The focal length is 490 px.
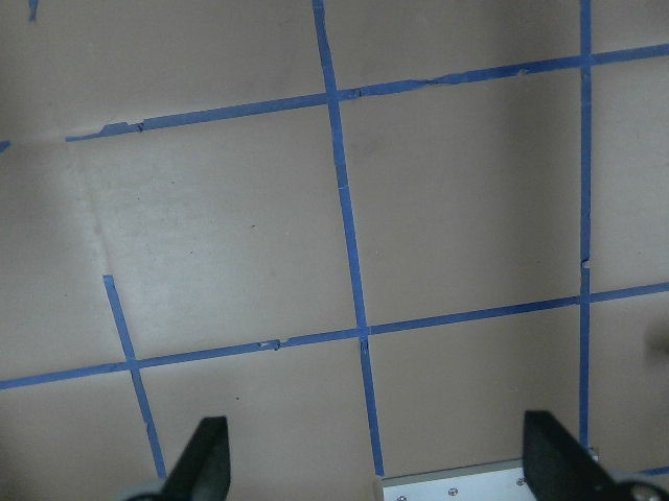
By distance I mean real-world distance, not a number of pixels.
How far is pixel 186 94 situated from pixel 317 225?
171mm

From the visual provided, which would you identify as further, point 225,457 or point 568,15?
point 568,15

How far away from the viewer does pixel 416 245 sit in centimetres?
49.1

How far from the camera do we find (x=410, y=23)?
434 mm

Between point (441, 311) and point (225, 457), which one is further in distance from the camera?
point (441, 311)

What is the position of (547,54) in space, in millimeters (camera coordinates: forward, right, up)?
(445, 193, 180)

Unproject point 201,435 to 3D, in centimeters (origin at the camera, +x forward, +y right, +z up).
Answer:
(13.2, -3.7, -5.0)

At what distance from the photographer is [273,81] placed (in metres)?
0.443

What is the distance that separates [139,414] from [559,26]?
57.6cm

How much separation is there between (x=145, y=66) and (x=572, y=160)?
0.410 meters

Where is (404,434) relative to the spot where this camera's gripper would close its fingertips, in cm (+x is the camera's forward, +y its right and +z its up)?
(39.3, 6.5, -15.2)

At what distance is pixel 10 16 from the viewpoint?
420 millimetres

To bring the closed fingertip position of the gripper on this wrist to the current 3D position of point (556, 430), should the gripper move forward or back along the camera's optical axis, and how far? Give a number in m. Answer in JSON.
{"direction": "back", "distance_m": 0.030}

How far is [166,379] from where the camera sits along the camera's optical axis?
20.57 inches

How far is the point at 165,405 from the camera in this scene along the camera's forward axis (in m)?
0.532

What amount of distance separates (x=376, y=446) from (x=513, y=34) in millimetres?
451

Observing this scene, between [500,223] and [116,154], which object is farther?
[500,223]

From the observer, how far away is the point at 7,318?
0.497 m

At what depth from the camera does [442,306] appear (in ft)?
1.676

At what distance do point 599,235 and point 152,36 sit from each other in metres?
0.470

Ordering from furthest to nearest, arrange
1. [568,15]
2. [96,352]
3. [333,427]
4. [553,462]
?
1. [333,427]
2. [96,352]
3. [568,15]
4. [553,462]

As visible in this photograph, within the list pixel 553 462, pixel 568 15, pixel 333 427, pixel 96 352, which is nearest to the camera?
pixel 553 462

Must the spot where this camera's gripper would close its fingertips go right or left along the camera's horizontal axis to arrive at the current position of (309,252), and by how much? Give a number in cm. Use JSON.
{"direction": "left", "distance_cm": 3.9}

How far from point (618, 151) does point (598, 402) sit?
11.08 inches

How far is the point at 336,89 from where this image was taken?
44.7 centimetres

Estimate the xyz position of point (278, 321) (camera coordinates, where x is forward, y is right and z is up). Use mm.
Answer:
(509, -61, -75)

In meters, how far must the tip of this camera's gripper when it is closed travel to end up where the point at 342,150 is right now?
0.339
